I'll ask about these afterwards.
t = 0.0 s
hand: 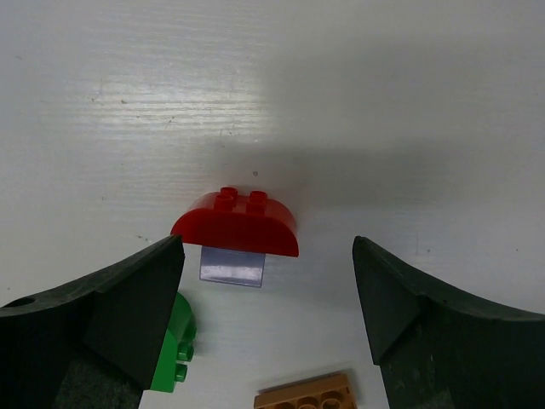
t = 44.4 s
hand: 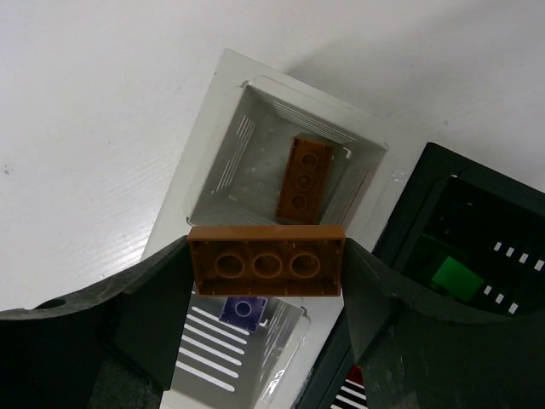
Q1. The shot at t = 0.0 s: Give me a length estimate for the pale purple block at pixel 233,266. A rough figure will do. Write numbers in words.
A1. Three centimetres

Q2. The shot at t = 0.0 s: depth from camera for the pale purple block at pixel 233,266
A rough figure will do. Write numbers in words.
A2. Sixteen centimetres

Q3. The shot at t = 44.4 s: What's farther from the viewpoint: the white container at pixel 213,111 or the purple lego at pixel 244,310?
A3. The purple lego

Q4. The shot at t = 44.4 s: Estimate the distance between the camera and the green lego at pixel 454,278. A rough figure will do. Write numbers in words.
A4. Twenty-two centimetres

